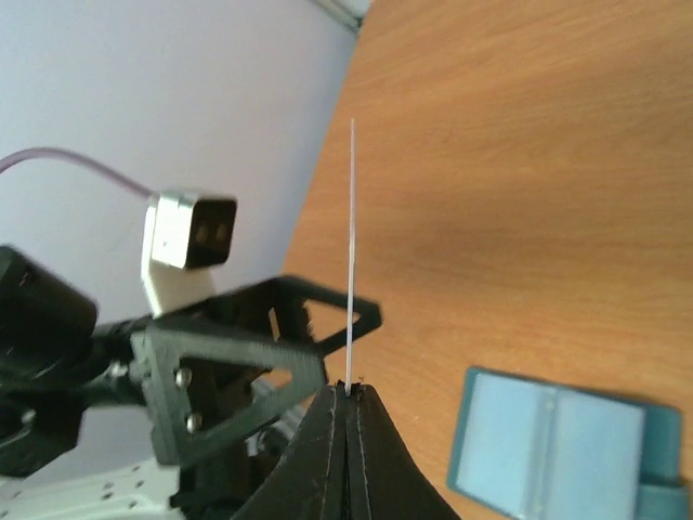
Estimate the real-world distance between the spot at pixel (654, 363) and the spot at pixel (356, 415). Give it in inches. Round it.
11 inches.
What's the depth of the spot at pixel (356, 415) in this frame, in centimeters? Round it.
8 centimeters.
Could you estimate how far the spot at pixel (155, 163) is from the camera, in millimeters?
685 millimeters.
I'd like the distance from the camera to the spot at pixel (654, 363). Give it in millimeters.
278 millimeters.
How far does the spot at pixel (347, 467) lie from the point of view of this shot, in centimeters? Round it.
7 centimeters.
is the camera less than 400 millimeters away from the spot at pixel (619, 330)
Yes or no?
Yes.
